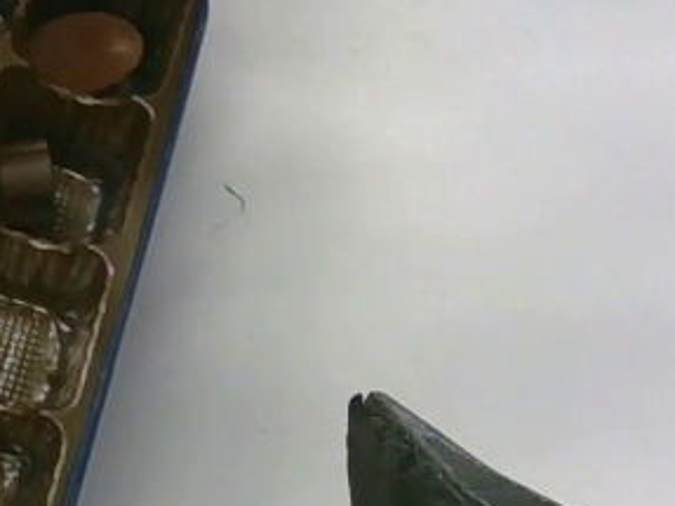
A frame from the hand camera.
Q: Hey, which is nearer the camera, pixel (304,314) or pixel (445,504)?
A: Pixel (445,504).
Q: Say which is nearer to the lens: pixel (165,474) or pixel (339,48).
A: Pixel (165,474).
Q: which is nearer, pixel (48,413) or pixel (459,276)
A: Pixel (48,413).
Q: How far away does pixel (83,330) sit from the point where this was shot? In centimetres, please.
A: 25 cm.
